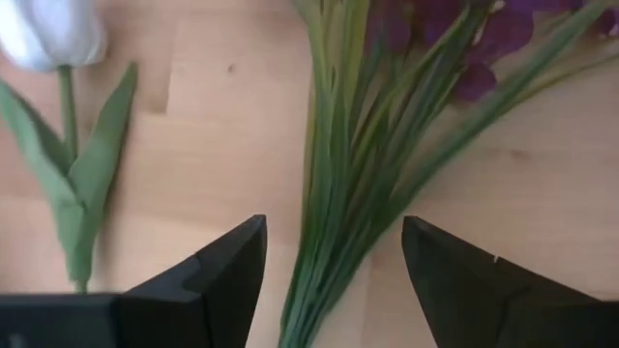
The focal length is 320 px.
Fingers up or down in cam image for the green stem at (68, 98):
up
Fingers up or down in cam image for the white tulip:
up
the white tulip lateral offset from jaws:
107 millimetres left
the green stem at (68, 98) forward offset from fingertips along the gripper's pointing direction:
41 millimetres
jaw tips to the white tulip forward along the gripper's axis:
32 millimetres
L/R of the green stem at (68, 98) w.r.t. gripper:
left
